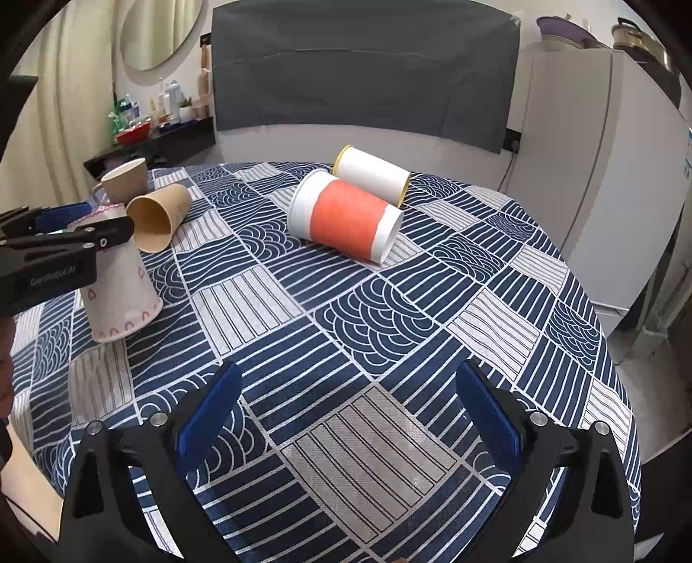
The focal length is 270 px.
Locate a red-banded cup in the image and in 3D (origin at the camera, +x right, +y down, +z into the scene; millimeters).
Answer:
(346,216), at (1, -60, 219)

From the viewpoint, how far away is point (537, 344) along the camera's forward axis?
18.4cm

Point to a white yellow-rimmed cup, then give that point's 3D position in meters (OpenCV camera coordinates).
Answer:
(374, 174), at (0.036, -0.139, 0.306)

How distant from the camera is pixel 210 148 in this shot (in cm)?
94.5

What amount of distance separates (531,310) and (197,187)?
514mm

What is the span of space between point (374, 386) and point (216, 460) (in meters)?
0.108

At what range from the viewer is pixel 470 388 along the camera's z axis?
0.094 m

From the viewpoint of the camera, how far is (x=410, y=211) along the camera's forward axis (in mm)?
340

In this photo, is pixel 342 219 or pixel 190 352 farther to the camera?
pixel 342 219

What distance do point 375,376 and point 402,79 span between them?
37.34 inches

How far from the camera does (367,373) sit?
0.547ft

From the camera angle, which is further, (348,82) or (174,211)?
(348,82)

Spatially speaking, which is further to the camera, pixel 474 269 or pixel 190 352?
pixel 474 269

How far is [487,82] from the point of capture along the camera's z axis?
62.7cm

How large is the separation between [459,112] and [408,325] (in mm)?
916

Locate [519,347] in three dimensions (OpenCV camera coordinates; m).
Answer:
(0.145, 0.049, 0.183)

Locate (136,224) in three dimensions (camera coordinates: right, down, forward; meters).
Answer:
(-0.251, -0.077, 0.241)

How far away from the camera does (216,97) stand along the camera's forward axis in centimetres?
80.0

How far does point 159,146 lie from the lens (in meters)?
0.670
